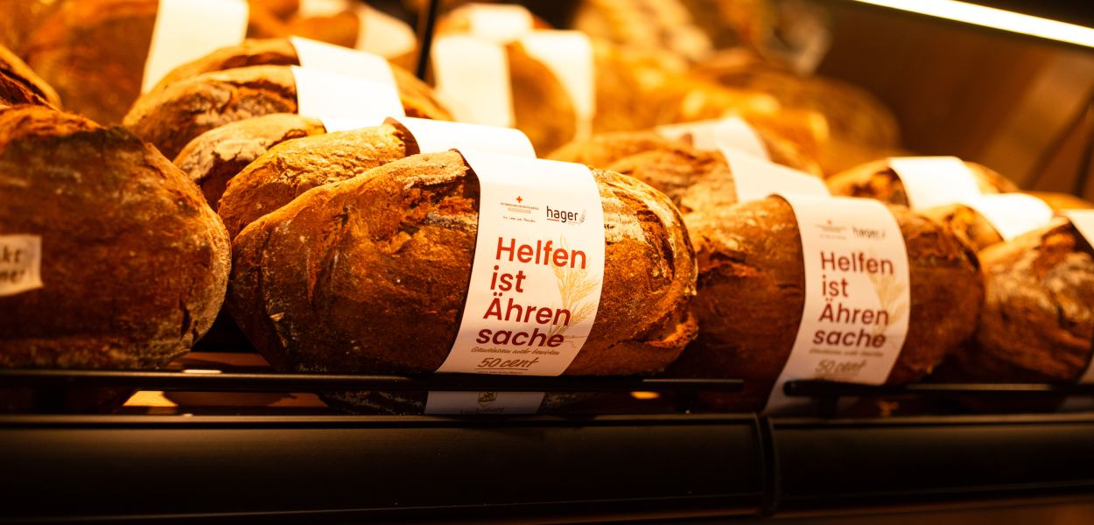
From the lens, the white paper tag at column 529, row 267 is about 61cm away.
The spot at pixel column 824, row 409 sits 74cm from the camera.
The camera is separated from the loaf of bread at column 423, row 274 by 60cm.
As for the spot at pixel column 389, row 332 and the spot at pixel column 1089, row 225, the farther away is the spot at pixel column 1089, row 225.
In this image, the depth of the spot at pixel column 1090, row 240 is roughly 83cm.
